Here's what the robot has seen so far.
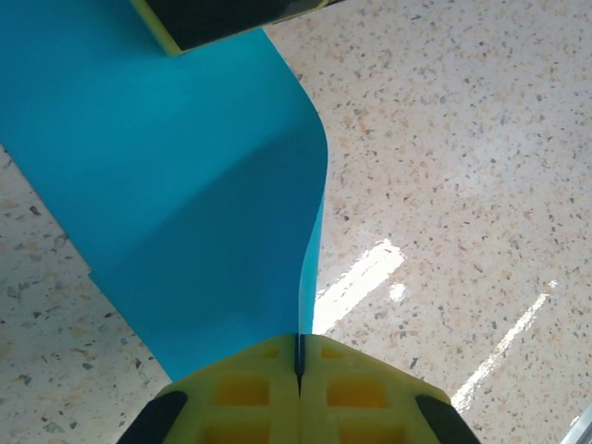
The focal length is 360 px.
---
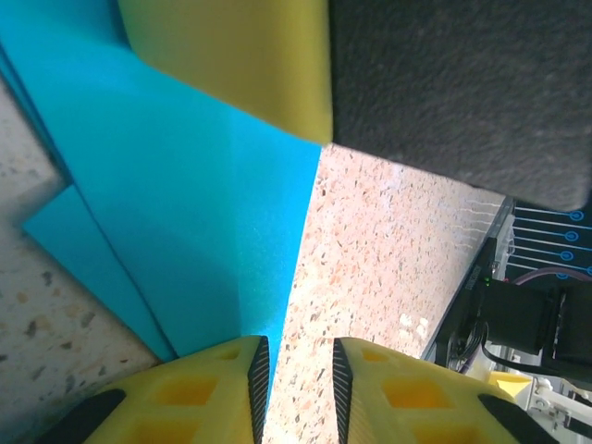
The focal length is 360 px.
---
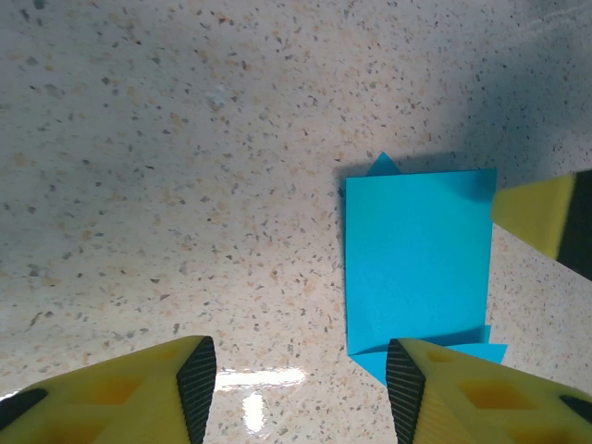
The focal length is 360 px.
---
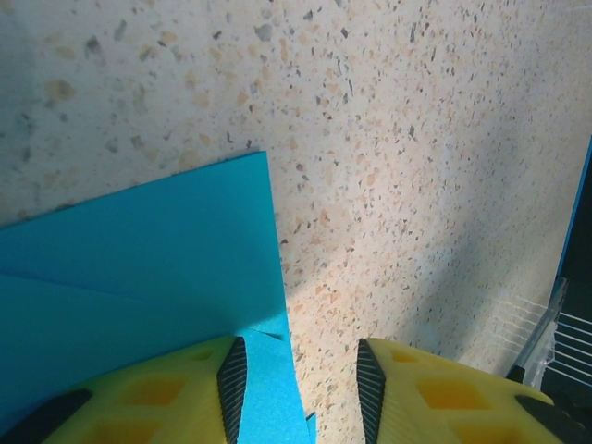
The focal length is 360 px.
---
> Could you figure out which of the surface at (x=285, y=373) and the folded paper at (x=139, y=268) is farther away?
The surface at (x=285, y=373)
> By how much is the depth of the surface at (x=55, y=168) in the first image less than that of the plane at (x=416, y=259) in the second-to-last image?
8.5 cm
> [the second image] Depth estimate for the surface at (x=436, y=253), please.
Roughly 25.0 cm
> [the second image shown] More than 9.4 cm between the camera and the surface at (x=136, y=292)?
No
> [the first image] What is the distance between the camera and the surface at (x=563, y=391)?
Roughly 19.0 cm
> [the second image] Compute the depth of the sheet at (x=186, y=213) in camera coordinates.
Roughly 7.5 cm
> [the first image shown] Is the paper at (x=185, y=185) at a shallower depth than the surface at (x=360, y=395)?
No
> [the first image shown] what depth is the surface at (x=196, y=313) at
Roughly 12.8 cm
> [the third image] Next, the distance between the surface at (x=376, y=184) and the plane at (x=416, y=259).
Roughly 4.9 cm
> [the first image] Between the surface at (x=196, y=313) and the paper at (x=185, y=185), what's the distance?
Roughly 4.6 cm
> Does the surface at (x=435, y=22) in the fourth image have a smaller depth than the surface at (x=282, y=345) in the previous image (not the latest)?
Yes
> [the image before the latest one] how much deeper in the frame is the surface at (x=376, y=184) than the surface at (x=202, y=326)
Roughly 3.5 cm
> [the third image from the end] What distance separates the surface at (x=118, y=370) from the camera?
Roughly 7.0 cm
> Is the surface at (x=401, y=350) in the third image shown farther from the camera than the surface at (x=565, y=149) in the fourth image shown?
No
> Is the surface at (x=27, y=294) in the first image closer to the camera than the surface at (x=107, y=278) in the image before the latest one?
Yes
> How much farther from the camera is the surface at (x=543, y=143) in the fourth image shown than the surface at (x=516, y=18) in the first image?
8.5 cm
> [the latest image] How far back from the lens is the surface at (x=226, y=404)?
Roughly 7.8 cm
